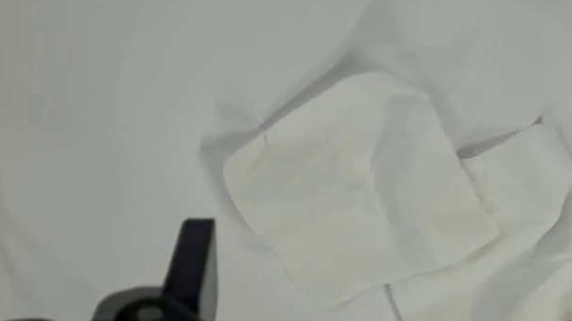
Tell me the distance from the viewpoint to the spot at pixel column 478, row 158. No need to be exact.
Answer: Looks like 0.37 metres.
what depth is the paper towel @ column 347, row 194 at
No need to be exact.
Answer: 0.39 metres, roughly.
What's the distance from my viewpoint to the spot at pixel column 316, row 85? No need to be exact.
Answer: The spot at pixel column 316, row 85 sits about 0.37 metres away.
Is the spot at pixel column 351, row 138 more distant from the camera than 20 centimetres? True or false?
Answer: true
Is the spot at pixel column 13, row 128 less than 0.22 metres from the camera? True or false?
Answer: false
